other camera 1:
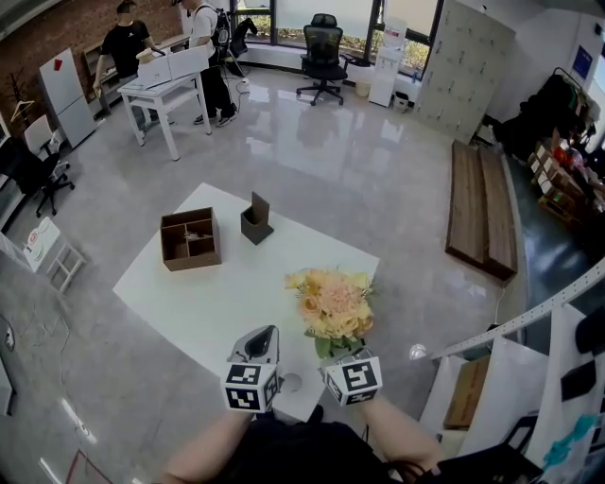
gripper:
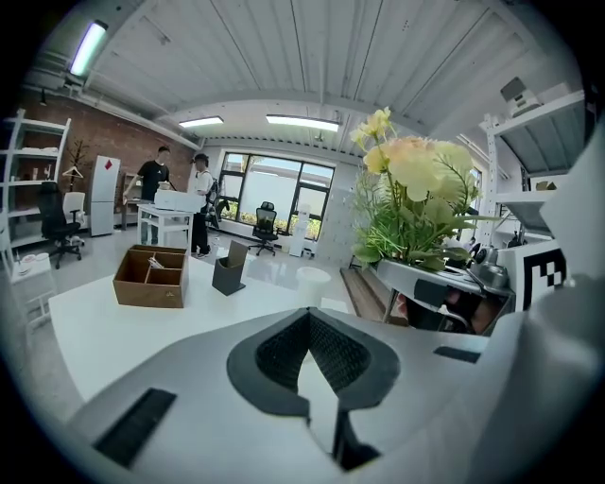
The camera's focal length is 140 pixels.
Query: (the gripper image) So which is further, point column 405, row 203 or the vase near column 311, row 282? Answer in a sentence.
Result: The vase near column 311, row 282 is the more distant one.
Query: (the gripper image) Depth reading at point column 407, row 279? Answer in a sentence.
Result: That's 4.4 in.
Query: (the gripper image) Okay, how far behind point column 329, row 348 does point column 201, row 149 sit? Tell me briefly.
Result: Estimated 135.5 in.
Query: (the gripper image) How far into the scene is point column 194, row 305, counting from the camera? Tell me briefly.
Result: Roughly 12.2 in.
